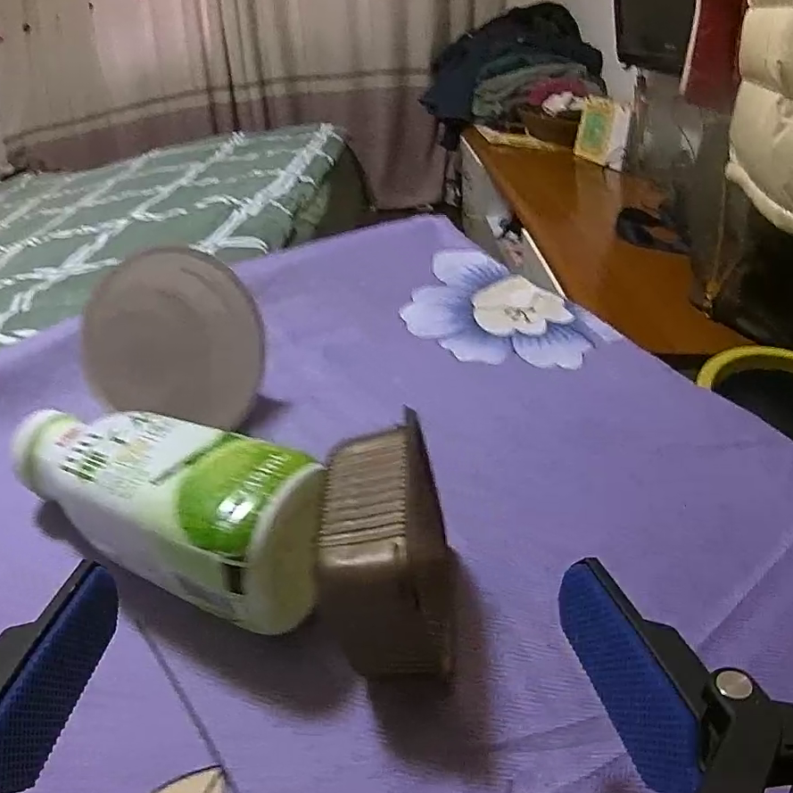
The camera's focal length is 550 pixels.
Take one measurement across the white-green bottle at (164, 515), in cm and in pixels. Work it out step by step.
Physical size ≈ 5.4 cm
Opposite edges: (147, 579), (191, 423)
Size in the image = √((191 − 147)² + (579 − 423)²) = 162 px
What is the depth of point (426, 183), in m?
2.648
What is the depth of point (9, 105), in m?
2.477
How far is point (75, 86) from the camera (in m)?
2.443
